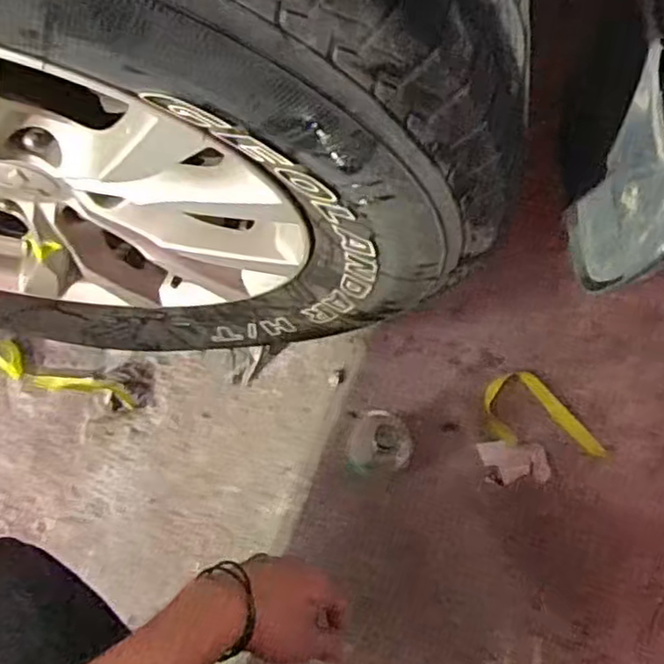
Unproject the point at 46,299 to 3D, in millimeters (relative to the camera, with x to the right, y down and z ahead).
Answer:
(-313, -36, 759)

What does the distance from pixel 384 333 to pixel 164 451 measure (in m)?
0.308

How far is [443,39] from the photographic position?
1.026 feet

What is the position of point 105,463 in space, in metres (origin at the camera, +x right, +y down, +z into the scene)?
(-0.273, 0.158, 0.845)

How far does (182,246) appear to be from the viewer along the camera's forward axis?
1.955 feet

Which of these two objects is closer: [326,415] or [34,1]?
[34,1]

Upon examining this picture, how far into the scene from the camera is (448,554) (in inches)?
32.15

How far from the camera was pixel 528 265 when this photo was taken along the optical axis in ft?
2.911

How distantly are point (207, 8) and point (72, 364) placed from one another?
2.287ft

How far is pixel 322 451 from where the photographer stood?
2.799 feet

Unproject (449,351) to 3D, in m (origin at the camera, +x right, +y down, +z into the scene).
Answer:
(0.151, 0.025, 0.888)

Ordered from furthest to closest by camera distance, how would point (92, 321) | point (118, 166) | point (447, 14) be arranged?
point (92, 321)
point (118, 166)
point (447, 14)

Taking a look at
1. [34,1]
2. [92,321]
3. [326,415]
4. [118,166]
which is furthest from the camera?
[326,415]

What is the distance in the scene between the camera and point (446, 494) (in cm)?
83.3

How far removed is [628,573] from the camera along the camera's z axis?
32.96 inches

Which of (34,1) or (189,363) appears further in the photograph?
(189,363)

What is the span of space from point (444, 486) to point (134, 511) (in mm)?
368

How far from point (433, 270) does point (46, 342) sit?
0.575 metres

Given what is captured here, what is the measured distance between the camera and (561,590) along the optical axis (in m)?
0.822

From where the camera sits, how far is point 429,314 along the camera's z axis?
2.946ft

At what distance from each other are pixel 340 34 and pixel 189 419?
2.106ft

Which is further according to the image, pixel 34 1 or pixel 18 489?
pixel 18 489

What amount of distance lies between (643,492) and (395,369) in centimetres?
34.2
